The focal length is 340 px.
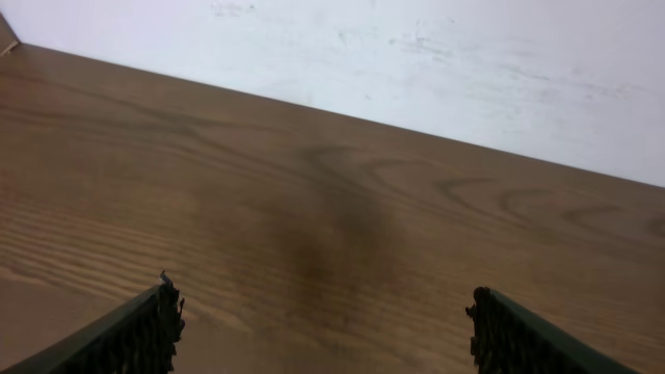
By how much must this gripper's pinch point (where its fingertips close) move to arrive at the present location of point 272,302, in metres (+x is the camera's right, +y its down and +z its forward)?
(-0.067, 0.092, 0.273)

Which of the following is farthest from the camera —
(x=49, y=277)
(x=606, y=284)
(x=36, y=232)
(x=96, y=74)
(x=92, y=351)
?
(x=96, y=74)

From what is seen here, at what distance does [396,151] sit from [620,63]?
0.980 feet

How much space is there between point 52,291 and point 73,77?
0.350m

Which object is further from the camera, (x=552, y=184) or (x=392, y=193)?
(x=552, y=184)

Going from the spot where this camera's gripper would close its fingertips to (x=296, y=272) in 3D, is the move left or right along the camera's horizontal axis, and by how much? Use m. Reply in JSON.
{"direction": "left", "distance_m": 0.044}

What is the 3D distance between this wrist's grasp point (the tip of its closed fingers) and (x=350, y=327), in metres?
0.294

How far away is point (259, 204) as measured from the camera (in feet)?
1.433

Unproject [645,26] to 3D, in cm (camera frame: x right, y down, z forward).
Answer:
(35.2, -18.2, 38.0)

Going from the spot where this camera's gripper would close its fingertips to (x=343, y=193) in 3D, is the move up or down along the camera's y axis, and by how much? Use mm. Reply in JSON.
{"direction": "up", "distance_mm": 25}

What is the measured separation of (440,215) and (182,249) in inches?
13.04

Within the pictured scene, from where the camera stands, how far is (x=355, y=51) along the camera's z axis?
0.463 m

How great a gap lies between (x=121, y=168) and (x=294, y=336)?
310mm

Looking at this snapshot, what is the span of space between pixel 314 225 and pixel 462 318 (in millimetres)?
206

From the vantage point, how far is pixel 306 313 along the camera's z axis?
0.367 meters

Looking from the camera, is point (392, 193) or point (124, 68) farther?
point (124, 68)

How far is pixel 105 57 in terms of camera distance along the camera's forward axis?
0.547 meters

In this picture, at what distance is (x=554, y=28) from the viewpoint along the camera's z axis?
0.397 meters

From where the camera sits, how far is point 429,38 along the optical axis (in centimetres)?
43.3

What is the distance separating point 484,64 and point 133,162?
485mm

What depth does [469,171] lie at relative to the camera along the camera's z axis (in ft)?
1.705

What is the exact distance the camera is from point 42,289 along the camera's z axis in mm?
343

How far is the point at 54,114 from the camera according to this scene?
0.472 m

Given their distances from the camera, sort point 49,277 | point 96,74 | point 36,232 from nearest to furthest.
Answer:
point 49,277
point 36,232
point 96,74

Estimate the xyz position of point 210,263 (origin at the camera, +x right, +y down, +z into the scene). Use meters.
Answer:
(-0.142, 0.086, 0.383)

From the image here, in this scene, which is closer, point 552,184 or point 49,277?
point 49,277

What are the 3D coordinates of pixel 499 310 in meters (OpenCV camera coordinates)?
(0.040, 0.030, 0.081)
